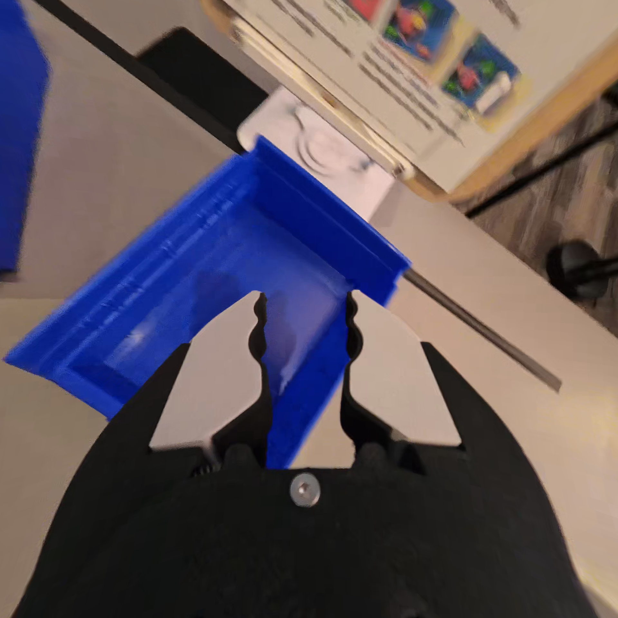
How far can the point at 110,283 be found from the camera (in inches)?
8.44

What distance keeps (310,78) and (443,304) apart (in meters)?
0.34

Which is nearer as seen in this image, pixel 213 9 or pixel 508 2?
pixel 508 2

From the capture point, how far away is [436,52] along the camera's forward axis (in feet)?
0.66

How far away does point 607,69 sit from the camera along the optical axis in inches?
6.99

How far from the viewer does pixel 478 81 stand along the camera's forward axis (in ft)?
0.67

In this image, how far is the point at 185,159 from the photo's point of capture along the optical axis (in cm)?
34.3

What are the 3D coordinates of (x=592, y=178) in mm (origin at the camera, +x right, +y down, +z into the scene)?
(2022, -931, 1850)

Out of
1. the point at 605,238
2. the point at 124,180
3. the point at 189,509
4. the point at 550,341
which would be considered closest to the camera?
the point at 189,509

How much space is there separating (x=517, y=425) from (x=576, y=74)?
1.423 ft

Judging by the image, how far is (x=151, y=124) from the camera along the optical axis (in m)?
0.34

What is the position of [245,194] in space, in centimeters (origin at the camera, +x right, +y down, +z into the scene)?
(-7.6, -13.7, 31.0)

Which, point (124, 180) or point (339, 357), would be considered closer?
point (339, 357)

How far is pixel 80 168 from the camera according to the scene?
1.004 feet

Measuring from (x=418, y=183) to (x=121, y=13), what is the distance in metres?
0.47

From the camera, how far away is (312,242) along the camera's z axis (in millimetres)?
349

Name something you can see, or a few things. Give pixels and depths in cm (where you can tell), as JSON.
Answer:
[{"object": "table", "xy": [110, 140], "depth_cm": 32.1}, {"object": "dark cable", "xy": [474, 327]}, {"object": "white plate-like fitting", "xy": [321, 140], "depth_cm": 39.0}, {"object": "blurred printed board", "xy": [401, 53], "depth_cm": 20.9}]

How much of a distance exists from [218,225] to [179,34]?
1.041 ft
